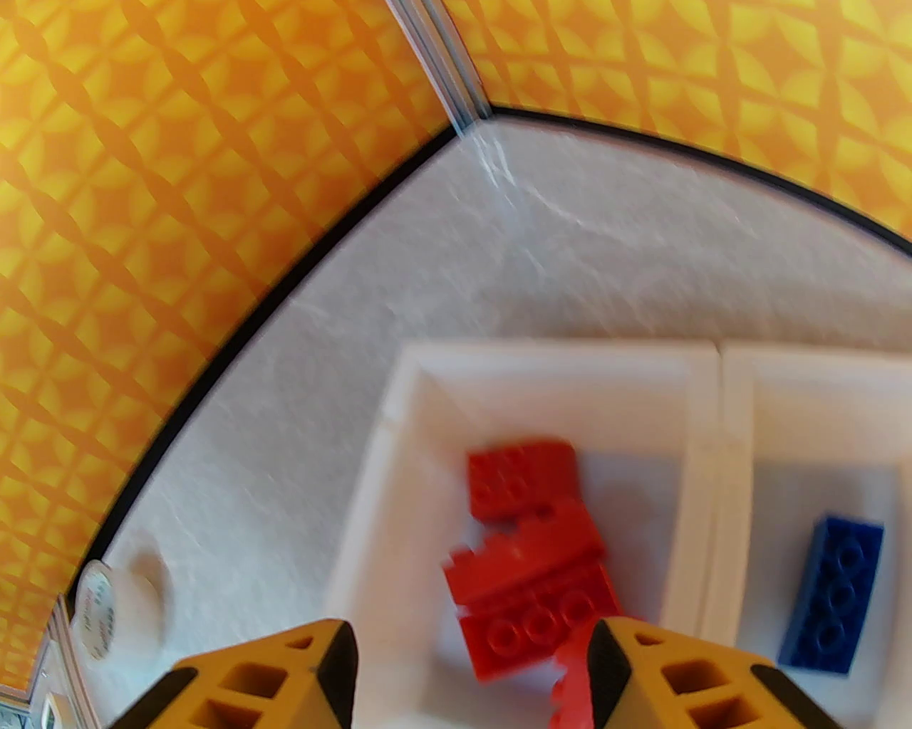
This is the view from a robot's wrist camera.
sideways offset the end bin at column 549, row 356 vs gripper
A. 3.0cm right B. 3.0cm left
A. 3.0cm right
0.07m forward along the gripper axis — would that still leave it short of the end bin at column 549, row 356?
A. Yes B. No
A. Yes
